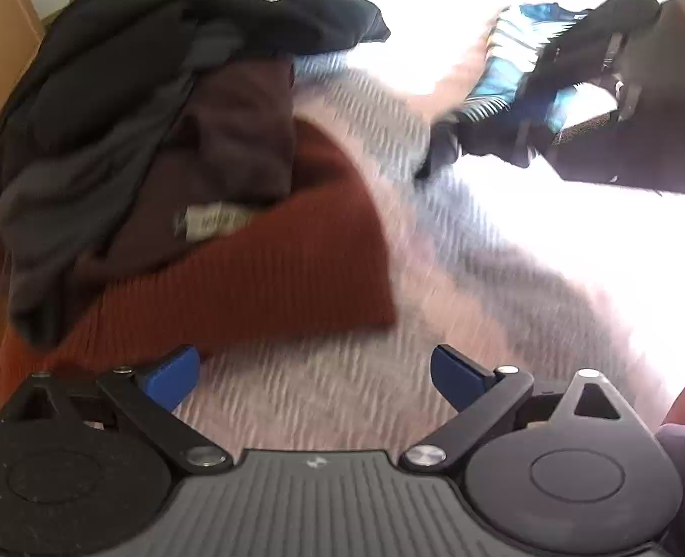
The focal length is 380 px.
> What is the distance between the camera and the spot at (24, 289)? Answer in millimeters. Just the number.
178
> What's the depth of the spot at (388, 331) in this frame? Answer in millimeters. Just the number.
233
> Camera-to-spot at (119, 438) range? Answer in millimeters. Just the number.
60
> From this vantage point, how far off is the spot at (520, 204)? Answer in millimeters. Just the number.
285
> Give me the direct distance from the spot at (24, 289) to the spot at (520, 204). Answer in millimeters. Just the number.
374
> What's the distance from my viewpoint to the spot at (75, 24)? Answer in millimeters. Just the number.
189
